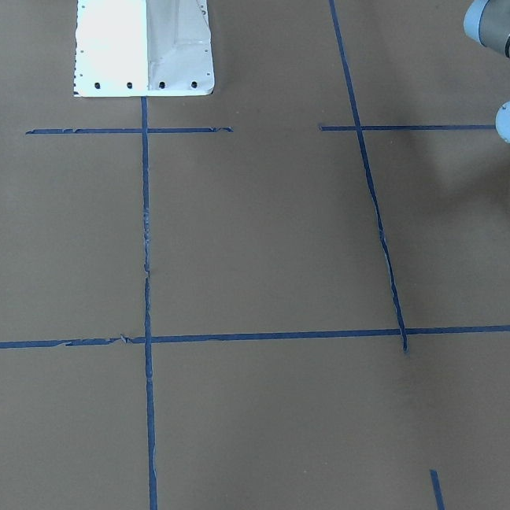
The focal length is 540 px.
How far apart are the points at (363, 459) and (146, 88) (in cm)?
72.8
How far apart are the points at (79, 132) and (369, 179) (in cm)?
52.9
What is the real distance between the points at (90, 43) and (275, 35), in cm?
37.7
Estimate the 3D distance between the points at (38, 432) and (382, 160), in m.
0.750
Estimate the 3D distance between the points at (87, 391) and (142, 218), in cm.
30.3
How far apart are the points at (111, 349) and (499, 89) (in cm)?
91.5
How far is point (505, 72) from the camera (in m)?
1.094
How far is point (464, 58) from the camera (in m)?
1.110
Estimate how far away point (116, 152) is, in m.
0.972
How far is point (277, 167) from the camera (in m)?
0.975
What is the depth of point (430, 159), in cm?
100.7
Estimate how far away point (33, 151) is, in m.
0.965
